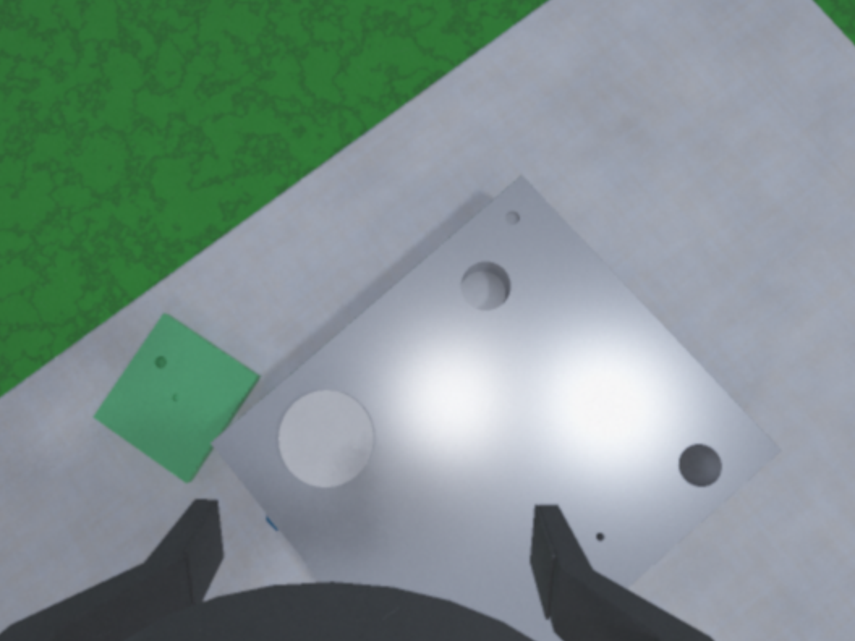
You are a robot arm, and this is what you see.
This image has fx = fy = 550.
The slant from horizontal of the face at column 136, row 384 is 0°.
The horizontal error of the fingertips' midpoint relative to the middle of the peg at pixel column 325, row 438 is 4.3 cm.
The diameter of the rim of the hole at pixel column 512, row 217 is 0.8 cm.
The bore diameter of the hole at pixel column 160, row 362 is 0.8 cm.
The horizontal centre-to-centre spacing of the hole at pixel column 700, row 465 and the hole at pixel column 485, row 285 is 14.0 cm.
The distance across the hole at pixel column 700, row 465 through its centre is 2.2 cm.
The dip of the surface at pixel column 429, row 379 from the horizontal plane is 0°.
